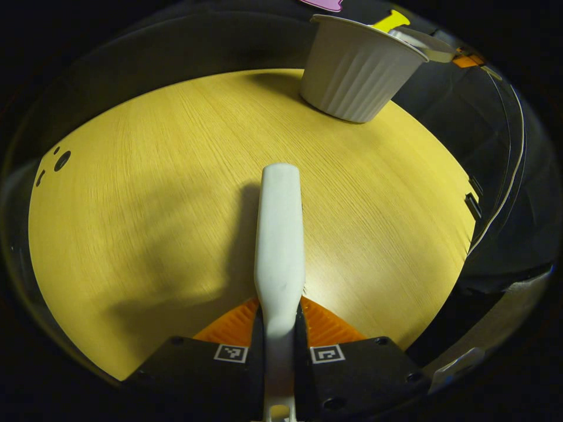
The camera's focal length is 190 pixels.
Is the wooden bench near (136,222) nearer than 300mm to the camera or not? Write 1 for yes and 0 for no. 1
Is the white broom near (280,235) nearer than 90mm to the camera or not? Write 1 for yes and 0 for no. 0
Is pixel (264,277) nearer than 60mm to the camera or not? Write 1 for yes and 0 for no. 0
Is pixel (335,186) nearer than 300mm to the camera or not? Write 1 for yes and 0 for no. 1
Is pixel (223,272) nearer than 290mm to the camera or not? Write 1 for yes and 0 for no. 1
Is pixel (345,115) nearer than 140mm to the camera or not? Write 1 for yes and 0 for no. 0
